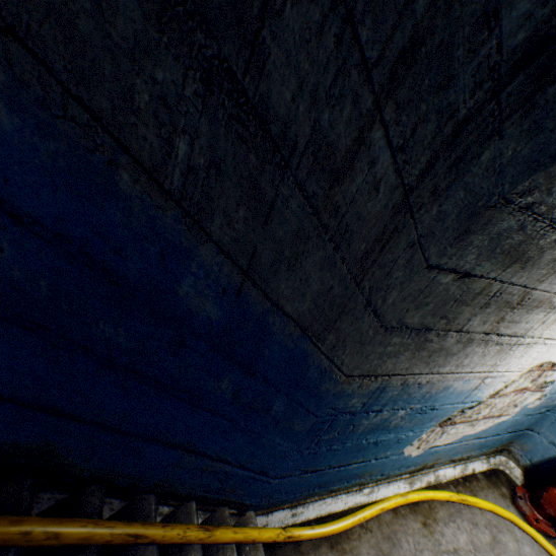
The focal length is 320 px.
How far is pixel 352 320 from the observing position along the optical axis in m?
1.33

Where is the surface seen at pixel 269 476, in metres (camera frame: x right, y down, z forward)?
(-0.05, 1.22, 1.98)

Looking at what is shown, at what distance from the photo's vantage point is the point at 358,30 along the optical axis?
705 mm

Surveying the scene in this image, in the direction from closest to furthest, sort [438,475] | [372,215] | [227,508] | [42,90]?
[42,90] → [372,215] → [227,508] → [438,475]

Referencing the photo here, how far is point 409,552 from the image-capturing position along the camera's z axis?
2561mm

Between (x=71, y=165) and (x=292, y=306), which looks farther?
(x=292, y=306)

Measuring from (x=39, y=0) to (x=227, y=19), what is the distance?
312mm

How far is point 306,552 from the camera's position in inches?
90.7

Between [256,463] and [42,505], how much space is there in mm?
977

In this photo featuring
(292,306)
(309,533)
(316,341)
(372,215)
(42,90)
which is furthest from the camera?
(309,533)

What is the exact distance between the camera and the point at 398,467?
9.03 ft

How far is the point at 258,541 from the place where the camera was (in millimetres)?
2033

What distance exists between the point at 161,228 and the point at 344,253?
583 mm

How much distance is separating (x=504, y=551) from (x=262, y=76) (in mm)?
4204

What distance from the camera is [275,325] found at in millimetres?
1194

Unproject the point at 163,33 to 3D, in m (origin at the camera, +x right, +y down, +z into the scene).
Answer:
(-0.21, -0.46, 0.62)

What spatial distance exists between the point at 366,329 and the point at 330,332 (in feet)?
0.61

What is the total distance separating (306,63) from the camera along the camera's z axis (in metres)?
0.72

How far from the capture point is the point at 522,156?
926 millimetres

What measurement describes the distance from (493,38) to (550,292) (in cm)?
153

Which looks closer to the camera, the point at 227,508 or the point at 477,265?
the point at 477,265

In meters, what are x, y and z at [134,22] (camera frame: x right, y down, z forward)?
(-0.26, -0.46, 0.60)

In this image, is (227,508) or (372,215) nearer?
(372,215)
